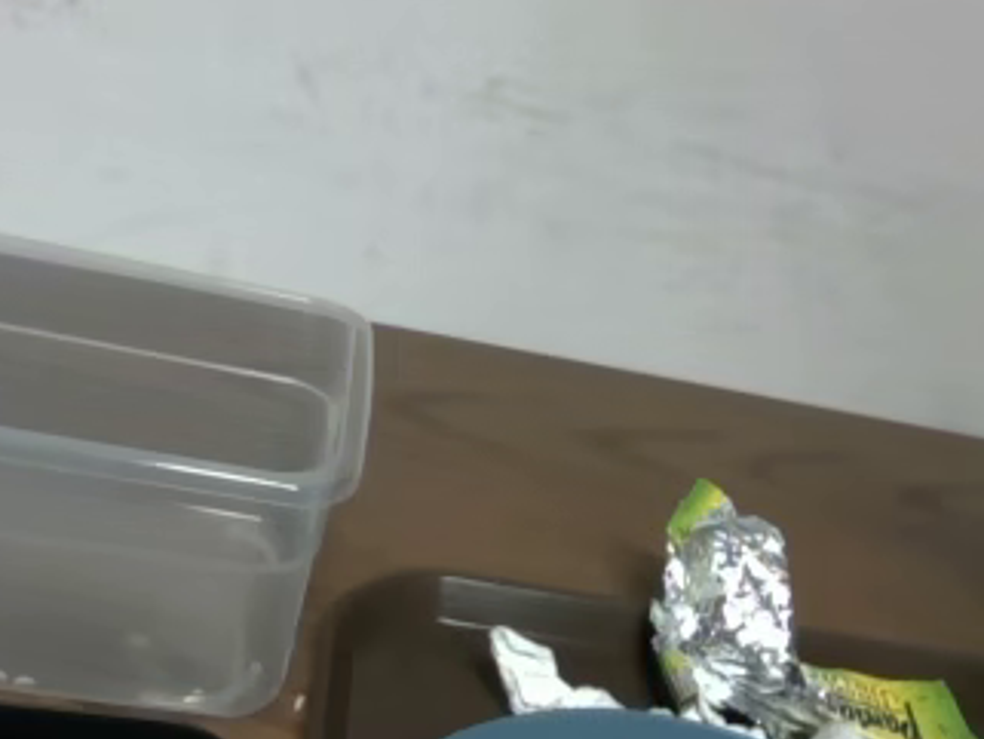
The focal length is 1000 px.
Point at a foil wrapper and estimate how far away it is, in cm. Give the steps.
Location: (728, 648)
Edges: (656, 638), (792, 599)
Size in the image = √((792 − 656)² + (638 − 599)²) = 141 px
True size ≈ 5.3 cm
Distance = focal length × true size / size in the image = 1000 × 5.3 / 141 = 37.6 cm
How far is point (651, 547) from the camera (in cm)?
47.2
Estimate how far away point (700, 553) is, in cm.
38.0
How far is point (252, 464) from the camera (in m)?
0.390
